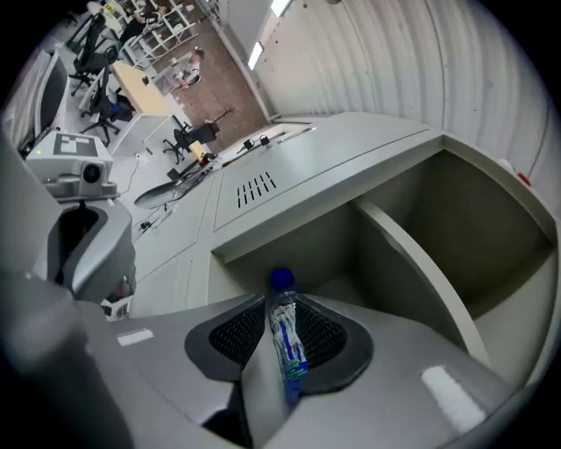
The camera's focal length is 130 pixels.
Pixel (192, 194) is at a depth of 347 mm.
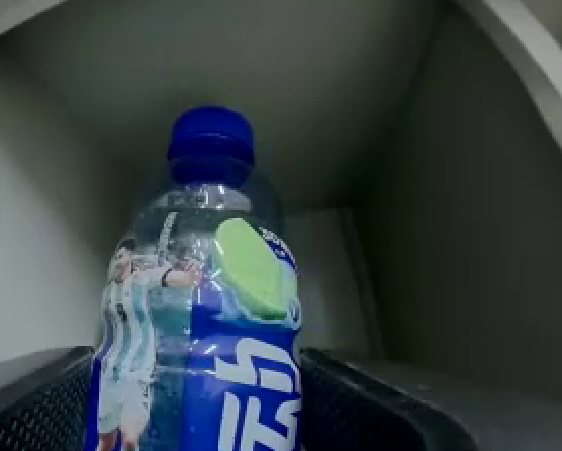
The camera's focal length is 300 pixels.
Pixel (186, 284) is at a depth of 77 mm.
